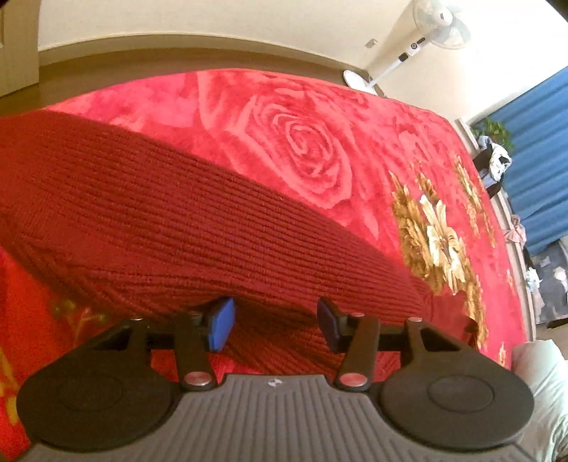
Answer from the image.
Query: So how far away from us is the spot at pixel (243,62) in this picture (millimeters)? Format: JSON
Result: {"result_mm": 1064}
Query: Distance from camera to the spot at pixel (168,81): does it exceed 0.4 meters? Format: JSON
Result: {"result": false}
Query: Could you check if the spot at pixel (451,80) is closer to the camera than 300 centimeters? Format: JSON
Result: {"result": true}
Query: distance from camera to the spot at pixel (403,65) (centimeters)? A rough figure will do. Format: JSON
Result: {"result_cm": 145}
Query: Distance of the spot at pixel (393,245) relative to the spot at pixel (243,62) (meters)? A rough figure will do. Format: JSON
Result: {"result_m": 1.17}
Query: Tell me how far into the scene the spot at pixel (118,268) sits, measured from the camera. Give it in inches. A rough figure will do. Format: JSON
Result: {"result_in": 5}
